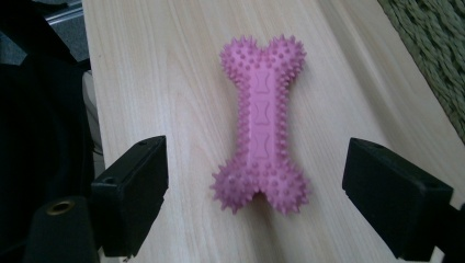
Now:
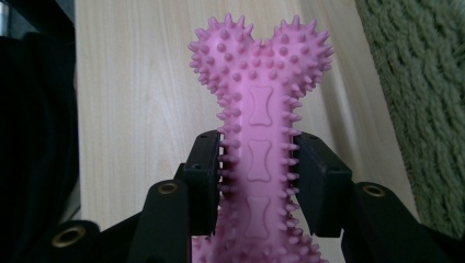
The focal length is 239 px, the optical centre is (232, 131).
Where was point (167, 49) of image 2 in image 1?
[182, 38]
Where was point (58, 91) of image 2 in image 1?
[66, 104]
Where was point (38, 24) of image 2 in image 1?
[36, 52]
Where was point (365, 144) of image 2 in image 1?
[399, 97]
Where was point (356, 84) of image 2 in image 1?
[378, 44]
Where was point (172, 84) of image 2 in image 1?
[193, 69]
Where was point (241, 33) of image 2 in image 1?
moved
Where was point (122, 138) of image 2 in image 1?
[147, 129]
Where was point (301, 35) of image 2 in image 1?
moved
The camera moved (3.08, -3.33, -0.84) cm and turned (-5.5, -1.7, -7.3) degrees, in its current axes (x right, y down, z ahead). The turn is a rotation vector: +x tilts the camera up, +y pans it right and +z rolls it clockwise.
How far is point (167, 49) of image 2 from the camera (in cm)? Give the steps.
In image 1: (182, 38)
Lens distortion: small
Corrected for the turn = (182, 38) rotated by (5.5, 1.7, 7.3) degrees = (201, 6)
Shift in y = 6 - 49 = -43 px
Pixels from centre = 6 - 131 = -125 px
Depth = (focal length · move down - pixels from centre · move ahead) / shift = (239 · (-3.33) - (-125) · (-0.84)) / (-43) = (-795.87 - 105) / (-43) = -900.87 / (-43) = 21.0 cm
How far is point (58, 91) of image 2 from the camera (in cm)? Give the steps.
In image 1: (66, 104)
Lens distortion: small
Corrected for the turn = (66, 104) rotated by (5.5, 1.7, 7.3) degrees = (79, 61)
Shift in y = 61 - 91 = -30 px
Pixels from centre = 61 - 131 = -70 px
Depth = (focal length · move down - pixels from centre · move ahead) / shift = (239 · (-3.33) - (-70) · (-0.84)) / (-30) = (-795.87 - 58.8) / (-30) = -854.67 / (-30) = 28.5 cm
